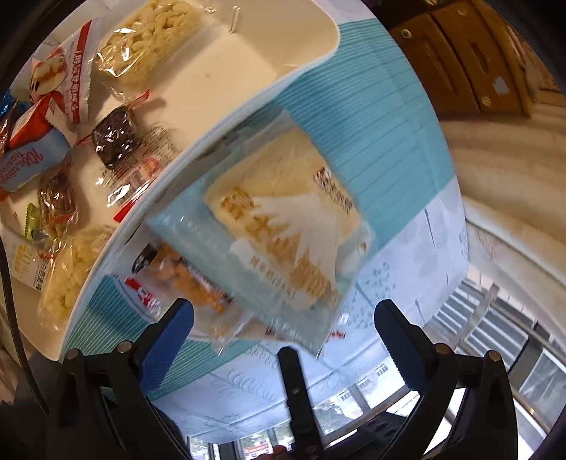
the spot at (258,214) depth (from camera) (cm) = 12
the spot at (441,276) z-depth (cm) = 28
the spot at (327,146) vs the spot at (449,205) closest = spot at (327,146)
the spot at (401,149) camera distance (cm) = 19
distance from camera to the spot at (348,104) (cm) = 16
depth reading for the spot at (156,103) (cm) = 12
